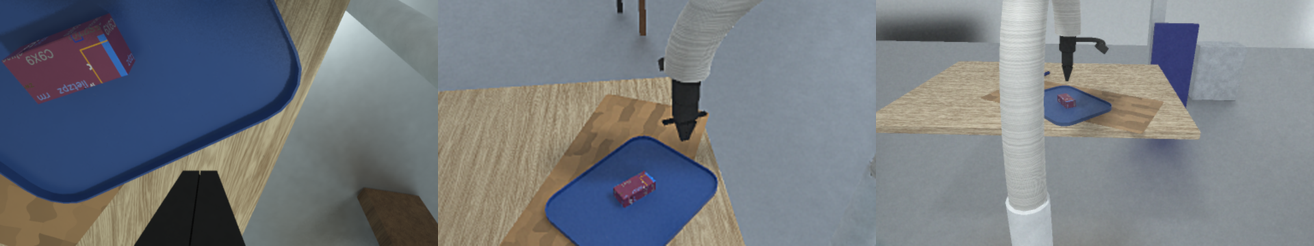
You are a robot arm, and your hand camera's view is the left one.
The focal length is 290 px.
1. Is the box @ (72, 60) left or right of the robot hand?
Left.
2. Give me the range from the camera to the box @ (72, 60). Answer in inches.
8.2 inches.
